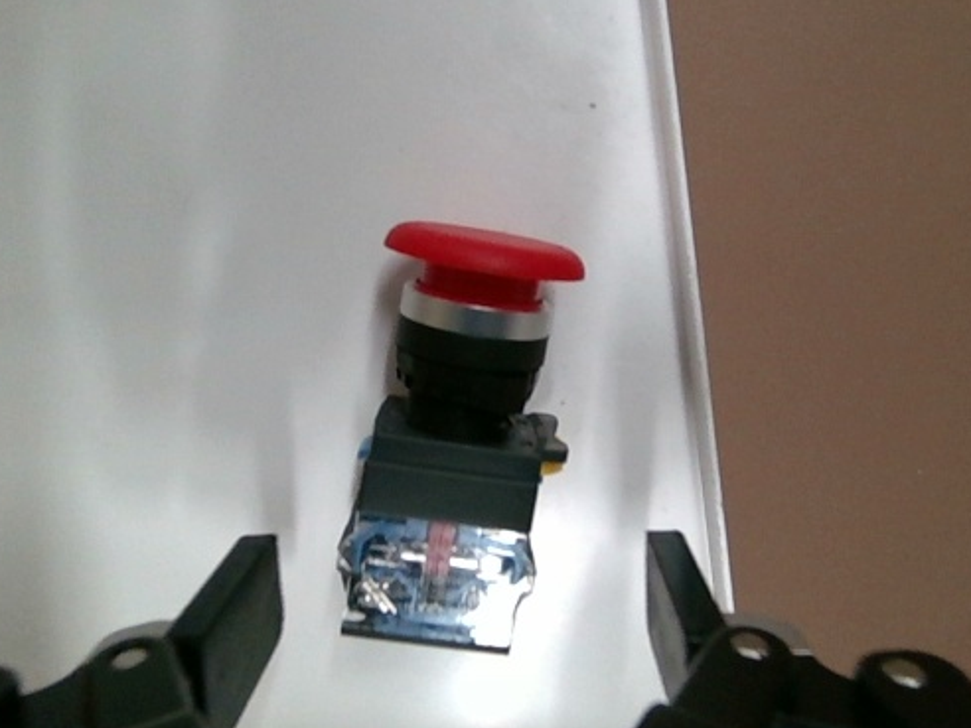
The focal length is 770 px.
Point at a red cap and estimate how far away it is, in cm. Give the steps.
Position in the image: (478, 267)
Edge pixels: (409, 256), (571, 281)
Apparent size = sqrt((571 - 409)**2 + (281 - 256)**2) = 164 px
Actual size ~ 3.2 cm
Distance from the camera = focal length * actual size / apparent size = 770 * 3.2 / 164 = 15.0 cm
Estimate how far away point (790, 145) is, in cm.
31.7
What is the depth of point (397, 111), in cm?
16.7
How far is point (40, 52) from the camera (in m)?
0.162
